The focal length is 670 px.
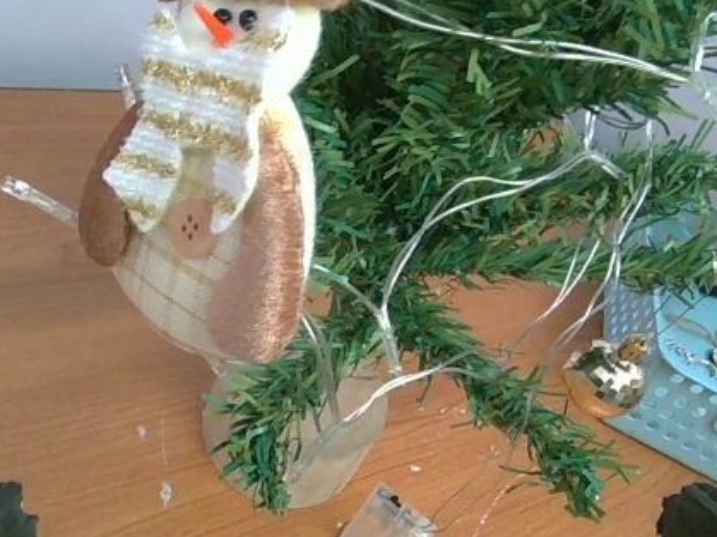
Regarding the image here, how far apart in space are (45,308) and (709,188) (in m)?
0.352

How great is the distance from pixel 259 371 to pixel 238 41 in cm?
11.3

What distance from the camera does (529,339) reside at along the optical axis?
0.544 meters

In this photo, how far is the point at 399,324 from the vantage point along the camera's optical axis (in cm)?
26.6

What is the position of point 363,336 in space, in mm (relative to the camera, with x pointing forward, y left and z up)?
(242, -2, -24)

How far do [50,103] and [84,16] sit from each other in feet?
0.269

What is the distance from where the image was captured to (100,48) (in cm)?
58.8

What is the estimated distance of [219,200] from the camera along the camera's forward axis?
0.149 metres

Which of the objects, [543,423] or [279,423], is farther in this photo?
[543,423]

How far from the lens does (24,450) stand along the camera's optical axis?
32.7cm

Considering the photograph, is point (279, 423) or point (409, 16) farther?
point (279, 423)

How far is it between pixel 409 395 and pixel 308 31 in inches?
13.25

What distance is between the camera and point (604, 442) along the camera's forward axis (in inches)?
19.16

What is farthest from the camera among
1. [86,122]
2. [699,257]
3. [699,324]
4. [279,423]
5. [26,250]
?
[699,324]

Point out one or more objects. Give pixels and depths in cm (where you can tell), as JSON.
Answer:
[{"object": "tree", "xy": [515, 77], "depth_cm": 20.6}, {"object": "clear battery box", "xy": [387, 532]}, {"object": "snowman", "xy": [216, 163], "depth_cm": 15.5}]

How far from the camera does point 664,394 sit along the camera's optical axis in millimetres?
459

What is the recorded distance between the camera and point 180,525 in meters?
0.329

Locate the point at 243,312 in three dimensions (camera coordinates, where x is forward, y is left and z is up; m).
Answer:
(0.153, 0.026, -0.010)
